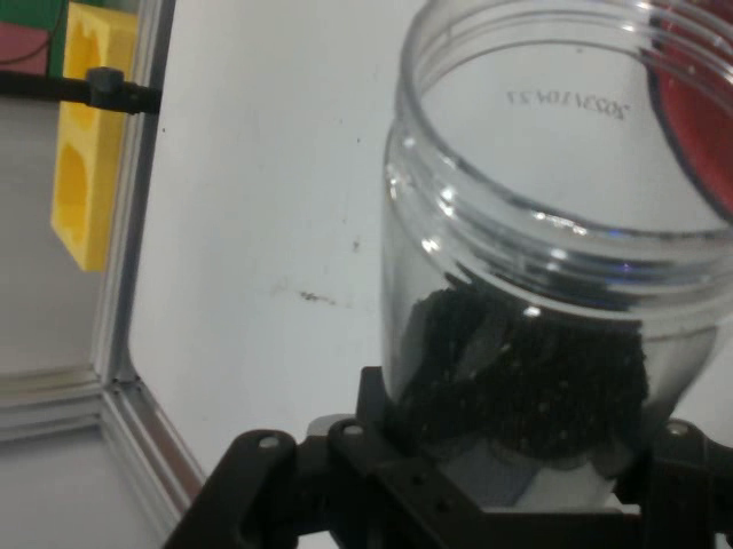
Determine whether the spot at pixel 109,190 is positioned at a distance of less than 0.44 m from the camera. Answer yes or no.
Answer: no
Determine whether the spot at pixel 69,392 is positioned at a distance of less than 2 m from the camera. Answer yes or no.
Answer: yes
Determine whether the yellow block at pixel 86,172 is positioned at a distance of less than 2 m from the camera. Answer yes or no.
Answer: yes
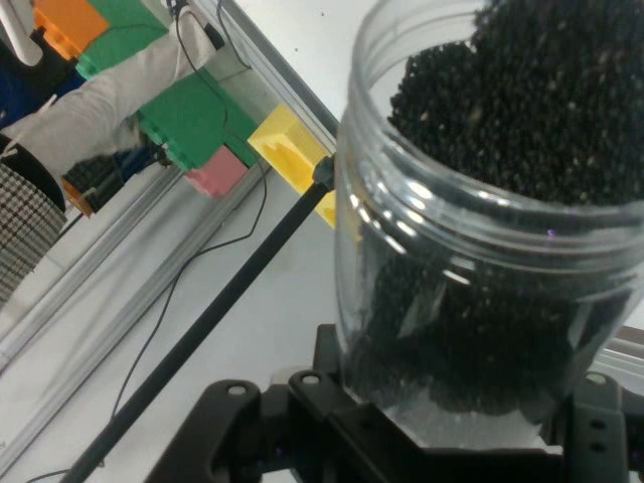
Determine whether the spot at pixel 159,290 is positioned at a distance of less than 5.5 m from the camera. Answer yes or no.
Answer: yes
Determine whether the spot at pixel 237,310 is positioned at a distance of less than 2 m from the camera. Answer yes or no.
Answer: yes
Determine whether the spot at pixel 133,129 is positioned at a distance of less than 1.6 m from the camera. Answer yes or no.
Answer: no
